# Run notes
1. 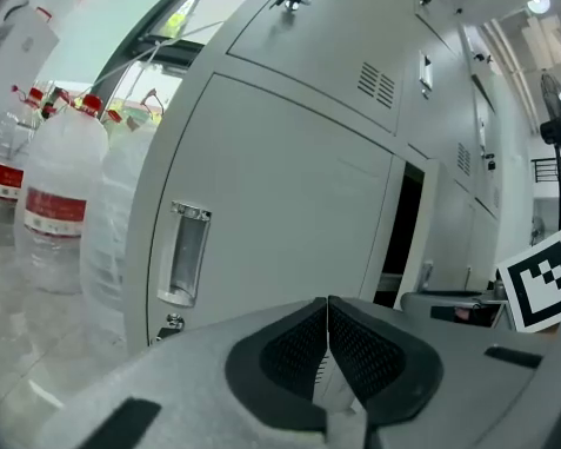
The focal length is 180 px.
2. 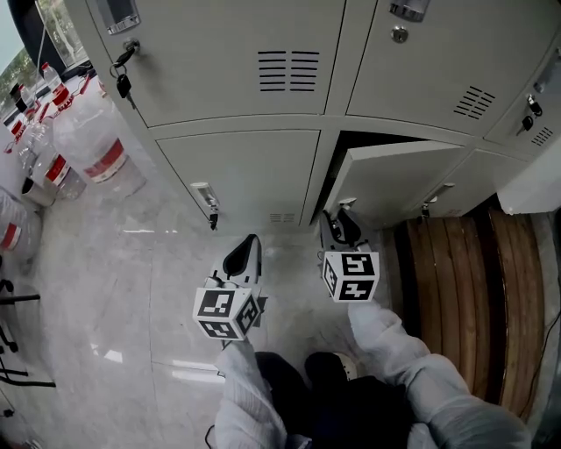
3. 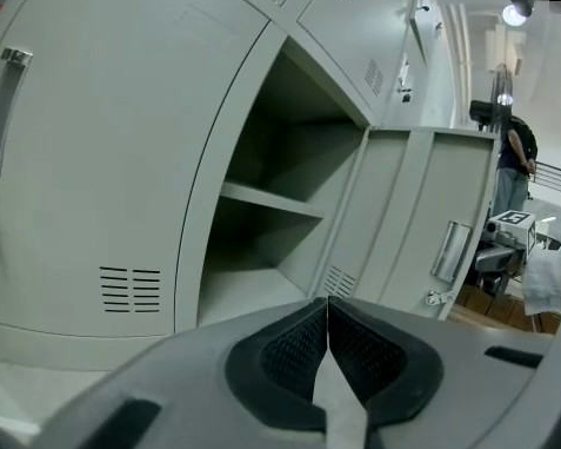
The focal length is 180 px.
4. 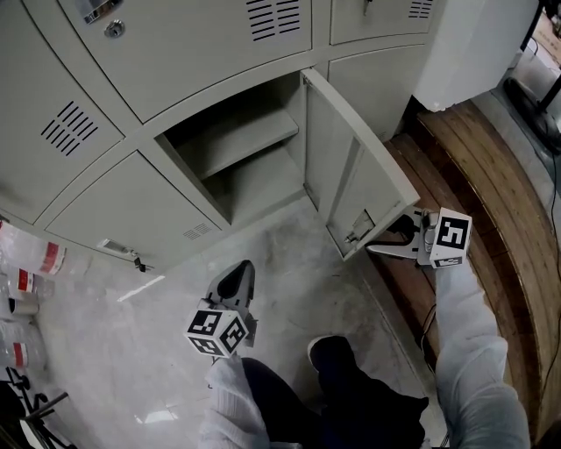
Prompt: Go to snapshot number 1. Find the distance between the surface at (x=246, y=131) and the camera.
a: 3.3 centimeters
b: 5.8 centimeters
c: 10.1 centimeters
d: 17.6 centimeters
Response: d: 17.6 centimeters

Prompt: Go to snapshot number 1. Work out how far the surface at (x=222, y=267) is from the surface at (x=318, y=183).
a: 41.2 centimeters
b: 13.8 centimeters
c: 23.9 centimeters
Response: b: 13.8 centimeters

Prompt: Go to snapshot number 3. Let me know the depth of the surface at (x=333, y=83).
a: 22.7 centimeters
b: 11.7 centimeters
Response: a: 22.7 centimeters

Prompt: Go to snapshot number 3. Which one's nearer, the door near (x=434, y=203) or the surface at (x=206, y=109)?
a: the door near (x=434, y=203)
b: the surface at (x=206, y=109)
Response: b: the surface at (x=206, y=109)

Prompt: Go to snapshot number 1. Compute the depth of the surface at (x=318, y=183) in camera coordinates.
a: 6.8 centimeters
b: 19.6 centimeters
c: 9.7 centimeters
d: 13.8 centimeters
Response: b: 19.6 centimeters

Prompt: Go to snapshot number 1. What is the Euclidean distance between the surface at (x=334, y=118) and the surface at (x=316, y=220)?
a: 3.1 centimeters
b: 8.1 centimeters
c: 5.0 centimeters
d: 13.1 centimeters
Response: d: 13.1 centimeters

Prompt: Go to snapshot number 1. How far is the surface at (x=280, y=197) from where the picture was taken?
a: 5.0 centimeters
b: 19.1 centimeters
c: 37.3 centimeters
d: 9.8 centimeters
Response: b: 19.1 centimeters

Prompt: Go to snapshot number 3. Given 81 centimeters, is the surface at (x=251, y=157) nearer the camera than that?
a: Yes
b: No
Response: a: Yes

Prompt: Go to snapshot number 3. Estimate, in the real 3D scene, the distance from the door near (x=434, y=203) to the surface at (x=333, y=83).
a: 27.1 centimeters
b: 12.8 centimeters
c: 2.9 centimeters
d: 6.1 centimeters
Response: a: 27.1 centimeters

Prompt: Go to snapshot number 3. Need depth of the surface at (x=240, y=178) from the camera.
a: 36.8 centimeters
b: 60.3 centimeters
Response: b: 60.3 centimeters

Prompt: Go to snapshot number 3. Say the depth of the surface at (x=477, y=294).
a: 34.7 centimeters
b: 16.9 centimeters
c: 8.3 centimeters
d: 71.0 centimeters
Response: a: 34.7 centimeters

